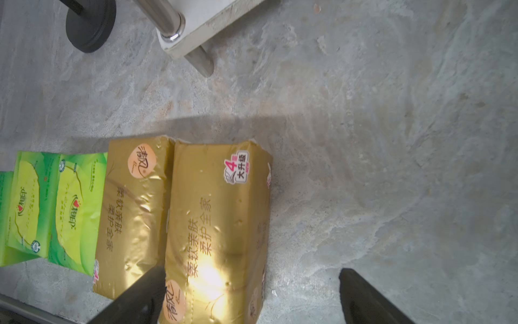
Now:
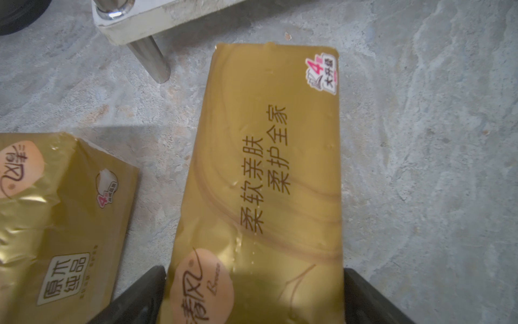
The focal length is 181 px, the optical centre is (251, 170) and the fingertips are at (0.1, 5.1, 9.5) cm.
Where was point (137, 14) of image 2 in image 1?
[189, 34]
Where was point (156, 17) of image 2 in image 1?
[202, 32]
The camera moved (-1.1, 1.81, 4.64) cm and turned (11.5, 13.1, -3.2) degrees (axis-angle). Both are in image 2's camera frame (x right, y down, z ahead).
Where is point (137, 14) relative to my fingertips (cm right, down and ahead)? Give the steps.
Same point in image 1: (189, 34)
Lens distortion: small
Corrected for the turn = (189, 34) rotated by (-11.5, -13.1, 3.2) degrees = (156, 70)
Parallax in y = 70 − 14 = 56 px
Pixels from centre = 70 − 170 = -100 px
Depth = (focal length × move down − pixels from centre × move ahead) / parallax = (181 × 1.81 − (-100) × 4.64) / 56 = (327.61 − (-464)) / 56 = 791.61 / 56 = 14.1 cm
Right of the camera ≈ -8.9 cm
Down from the camera ≈ -11.3 cm
From the fingertips = (right, down, depth) − fingertips = (-8.9, -11.3, 14.1) − (0.1, 5.1, 9.5) = (-9.0, -16.4, 4.6) cm
Between the fingers? no
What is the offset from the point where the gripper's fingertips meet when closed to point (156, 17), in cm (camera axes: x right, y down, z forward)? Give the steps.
Same point in image 1: (202, 32)
Lens distortion: small
Corrected for the turn = (202, 32) rotated by (-11.5, -13.1, 3.2) degrees = (170, 71)
Parallax in y = 71 − 17 = 54 px
Pixels from centre = 71 − 170 = -99 px
Depth = (focal length × move down − pixels from centre × move ahead) / parallax = (181 × 1.81 − (-99) × 4.64) / 54 = (327.61 − (-459.36)) / 54 = 786.97 / 54 = 14.6 cm
Right of the camera ≈ -7.7 cm
Down from the camera ≈ -11.5 cm
From the fingertips = (right, down, depth) − fingertips = (-7.7, -11.5, 14.6) − (0.1, 5.1, 9.5) = (-7.8, -16.6, 5.1) cm
Between the fingers? no
